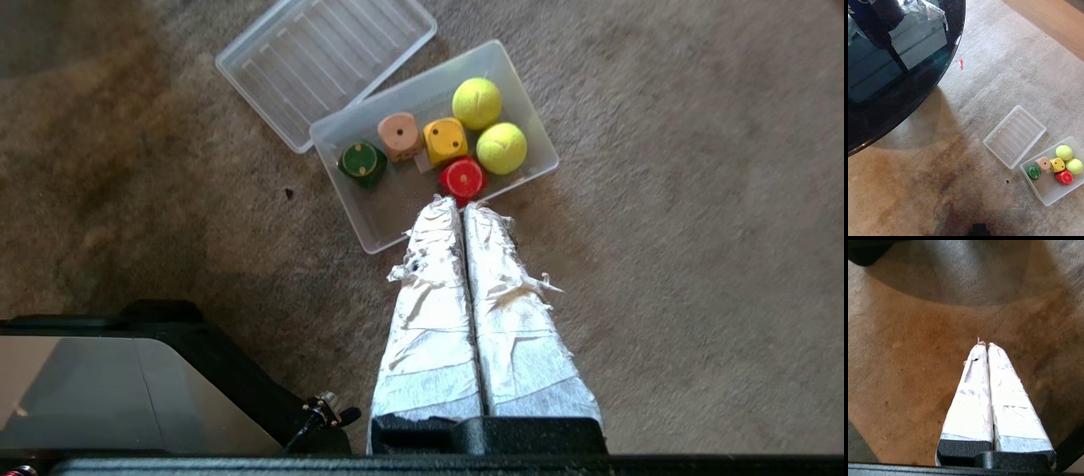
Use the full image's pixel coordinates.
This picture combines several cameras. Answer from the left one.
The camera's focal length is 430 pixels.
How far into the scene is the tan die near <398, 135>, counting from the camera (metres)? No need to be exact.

About 0.55 m.

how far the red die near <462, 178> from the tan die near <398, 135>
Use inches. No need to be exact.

About 4 in.

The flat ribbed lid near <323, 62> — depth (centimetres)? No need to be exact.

About 60 cm.

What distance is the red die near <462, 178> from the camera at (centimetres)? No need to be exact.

About 55 cm.

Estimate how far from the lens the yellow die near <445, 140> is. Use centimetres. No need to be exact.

About 55 cm.

